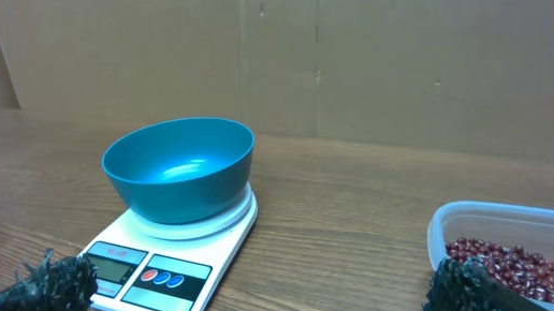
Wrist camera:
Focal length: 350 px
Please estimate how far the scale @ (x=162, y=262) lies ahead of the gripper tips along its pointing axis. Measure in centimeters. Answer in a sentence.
To be level with the scale @ (x=162, y=262), the gripper must still advance 19.0 cm.
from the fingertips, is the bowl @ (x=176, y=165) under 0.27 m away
no
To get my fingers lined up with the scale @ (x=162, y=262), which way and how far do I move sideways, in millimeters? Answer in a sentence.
The lateral move that lines the hand up with the scale @ (x=162, y=262) is 102 mm to the left.
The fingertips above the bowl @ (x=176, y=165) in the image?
No.
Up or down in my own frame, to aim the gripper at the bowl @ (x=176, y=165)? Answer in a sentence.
In the gripper's own frame, pointing straight at the bowl @ (x=176, y=165) requires the gripper to move down.
